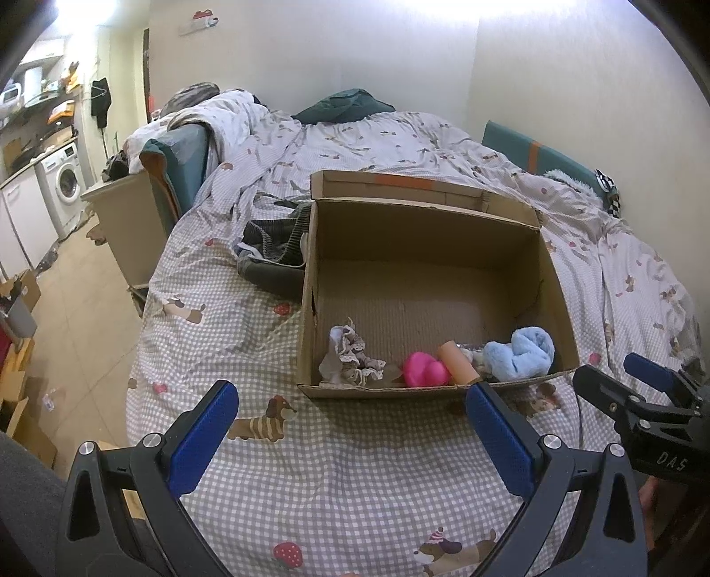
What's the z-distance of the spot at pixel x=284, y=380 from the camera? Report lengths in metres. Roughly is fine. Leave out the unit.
0.27
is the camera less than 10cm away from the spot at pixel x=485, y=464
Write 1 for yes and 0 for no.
0
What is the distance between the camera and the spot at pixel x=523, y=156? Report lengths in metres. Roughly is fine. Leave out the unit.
1.08
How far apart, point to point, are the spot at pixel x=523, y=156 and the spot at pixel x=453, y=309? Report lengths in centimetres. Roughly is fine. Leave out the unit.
133
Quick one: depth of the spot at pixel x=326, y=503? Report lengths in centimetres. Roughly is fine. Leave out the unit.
17
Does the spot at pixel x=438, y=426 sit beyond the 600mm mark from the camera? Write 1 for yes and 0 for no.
0
